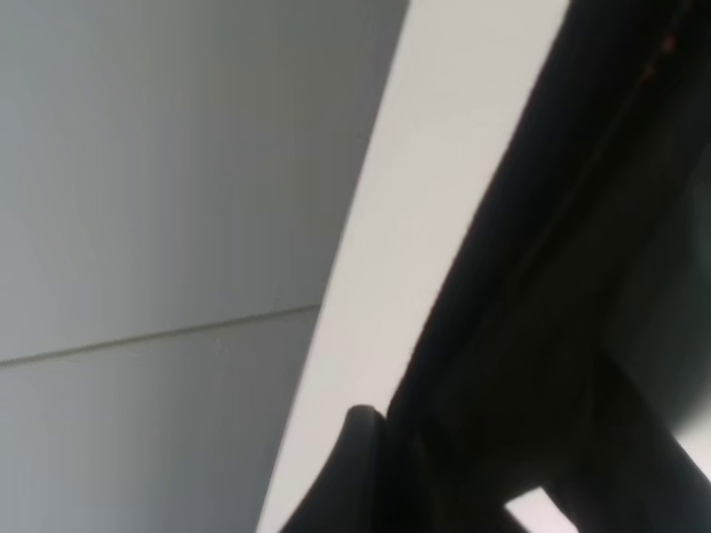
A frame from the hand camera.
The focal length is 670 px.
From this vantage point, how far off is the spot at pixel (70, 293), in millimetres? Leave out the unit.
526
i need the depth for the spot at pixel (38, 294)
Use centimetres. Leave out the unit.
51
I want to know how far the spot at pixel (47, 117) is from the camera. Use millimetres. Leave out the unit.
451
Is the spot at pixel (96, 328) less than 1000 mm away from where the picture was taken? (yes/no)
yes
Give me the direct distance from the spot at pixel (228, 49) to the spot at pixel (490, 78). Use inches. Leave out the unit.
9
